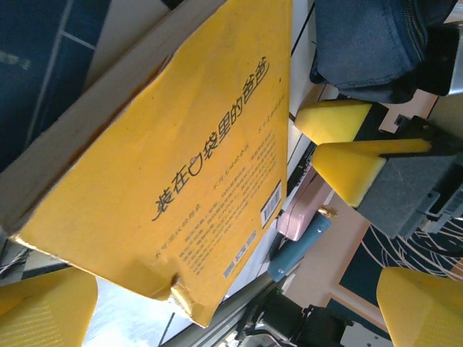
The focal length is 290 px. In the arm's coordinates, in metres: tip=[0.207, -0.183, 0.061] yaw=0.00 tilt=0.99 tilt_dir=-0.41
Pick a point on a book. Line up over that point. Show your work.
Book: pixel (189, 174)
Going straight down, the gripper lands at: (152, 222)
Offset right in the image ~ 0.022 m
Offset up in the image ~ 0.007 m
Image right, in the arm's axes = (cos(yaw), sin(yaw)) = (cos(0.00), sin(0.00)) = (1.000, 0.000)
Image up, in the arm's axes = (-sin(yaw), cos(yaw)) = (0.000, 1.000)
Move = offset right * image right + offset up * image up = 0.022 * (1.000, 0.000) + 0.007 * (0.000, 1.000) = (0.022, 0.007) m
New position = tip + move = (0.207, -0.183) + (0.022, 0.007) = (0.229, -0.176) m
Length of the move = sqrt(0.022**2 + 0.007**2) = 0.023 m
Lined up already (within 0.02 m)? 0.023 >= 0.02, so no
